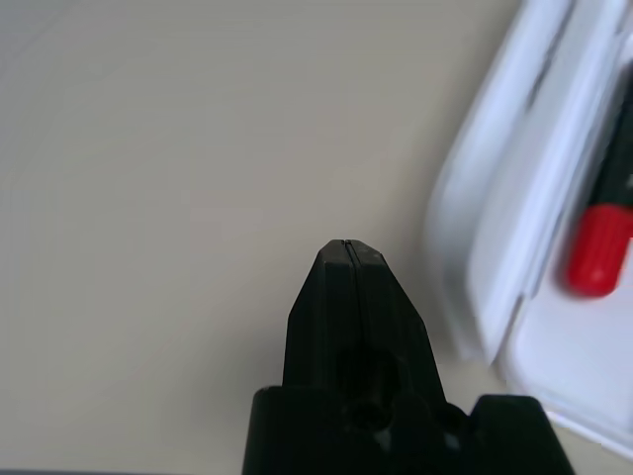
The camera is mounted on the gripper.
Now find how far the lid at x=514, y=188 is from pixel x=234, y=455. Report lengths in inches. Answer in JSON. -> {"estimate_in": 5.6}
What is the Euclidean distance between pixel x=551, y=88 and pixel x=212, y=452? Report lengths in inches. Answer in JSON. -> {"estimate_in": 7.4}
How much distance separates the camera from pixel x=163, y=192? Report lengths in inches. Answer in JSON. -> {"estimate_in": 8.2}
